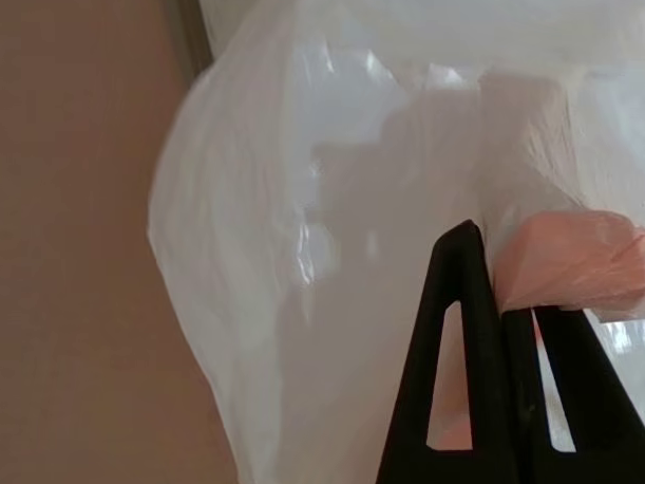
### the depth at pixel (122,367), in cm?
About 43.3cm.

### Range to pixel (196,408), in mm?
About 486mm.

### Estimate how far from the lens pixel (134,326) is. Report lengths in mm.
About 452mm.

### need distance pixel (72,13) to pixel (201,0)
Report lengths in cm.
About 18.3cm.

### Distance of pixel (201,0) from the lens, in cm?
About 63.0cm.

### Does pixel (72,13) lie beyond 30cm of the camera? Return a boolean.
True

